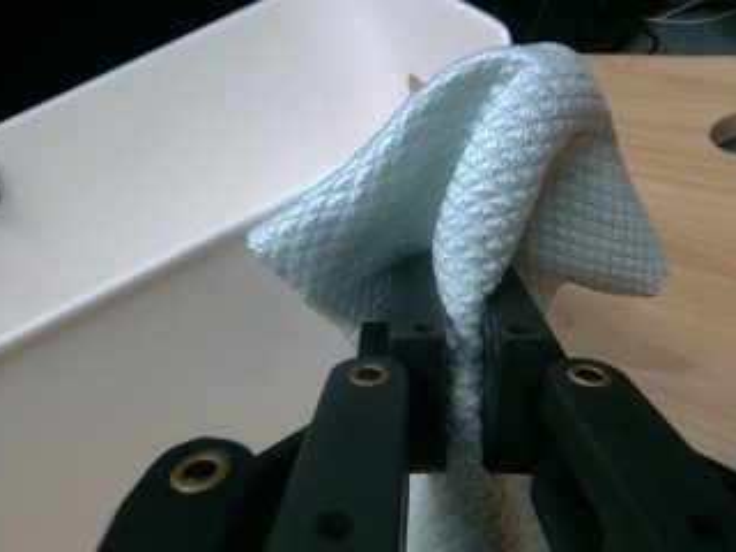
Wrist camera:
**How far off is the pale blue quilted cloth at (x=488, y=182) from whoever took this picture?
[A] 15.3 centimeters
[B] 8.4 centimeters
[C] 27.9 centimeters**
B

**The surface at (x=514, y=65) — depth?
[A] 14.5 centimeters
[B] 8.3 centimeters**
B

**i need the depth for the surface at (x=530, y=100)
[A] 23.9 centimeters
[B] 13.9 centimeters
[C] 8.1 centimeters**
C

**How far away from the viewer does the surface at (x=389, y=201) sit?
[A] 15.1 centimeters
[B] 9.1 centimeters**
B

**In the actual world, the pale blue quilted cloth at (x=488, y=182) is how far from the surface at (x=332, y=210)?
[A] 1.3 centimeters
[B] 2.8 centimeters**
B

**How far does the camera sit from the surface at (x=332, y=210)?
[A] 1.0 centimeters
[B] 2.1 centimeters
[C] 4.3 centimeters
[D] 8.9 centimeters**
D

**From the camera's point of view, which is nearer: the surface at (x=399, y=424) or the surface at (x=431, y=500)?
[A] the surface at (x=399, y=424)
[B] the surface at (x=431, y=500)**
A

